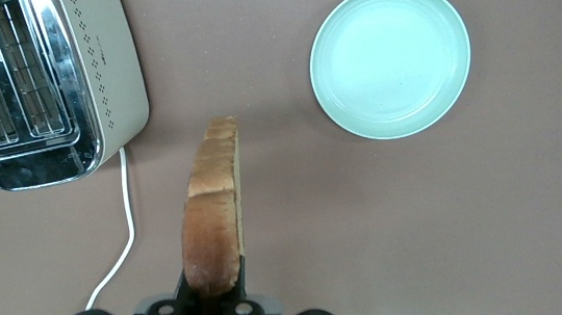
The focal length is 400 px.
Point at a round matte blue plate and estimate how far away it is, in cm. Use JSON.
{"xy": [389, 57], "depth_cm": 52.8}
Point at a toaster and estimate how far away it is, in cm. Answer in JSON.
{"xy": [18, 17], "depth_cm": 38.7}
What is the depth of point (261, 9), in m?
0.53
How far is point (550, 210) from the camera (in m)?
0.57
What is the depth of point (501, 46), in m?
0.52
